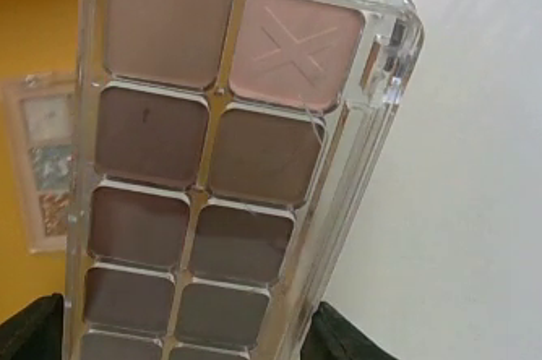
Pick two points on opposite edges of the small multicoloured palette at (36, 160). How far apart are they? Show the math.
Actual size ≈ 7.3 cm
Endpoints: (36, 75), (36, 252)
Size in pixels = 252 − 75 = 177 px
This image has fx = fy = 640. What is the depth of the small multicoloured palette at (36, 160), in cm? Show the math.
Depth = focal length × actual size / size in pixels = 640 × 7.3 / 177 = 26.4 cm
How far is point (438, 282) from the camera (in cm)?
25.6
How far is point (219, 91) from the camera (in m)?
0.105
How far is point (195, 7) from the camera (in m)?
0.097
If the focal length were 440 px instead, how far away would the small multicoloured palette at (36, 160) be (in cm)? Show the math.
Depth = focal length × actual size / size in pixels = 440 × 7.3 / 177 = 18.1 cm
